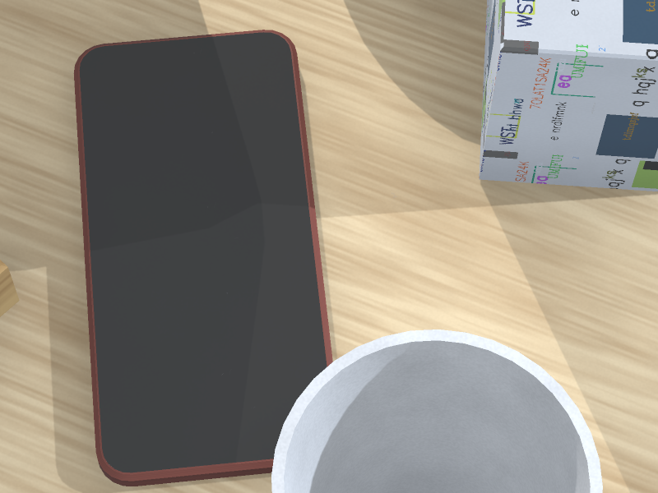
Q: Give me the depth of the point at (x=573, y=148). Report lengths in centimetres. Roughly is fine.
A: About 58 cm
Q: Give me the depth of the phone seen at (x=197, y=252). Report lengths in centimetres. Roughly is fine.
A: About 59 cm
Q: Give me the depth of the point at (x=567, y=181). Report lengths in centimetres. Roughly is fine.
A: About 60 cm
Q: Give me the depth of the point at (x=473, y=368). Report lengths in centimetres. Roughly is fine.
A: About 49 cm
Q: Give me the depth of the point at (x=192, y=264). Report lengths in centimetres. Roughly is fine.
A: About 58 cm
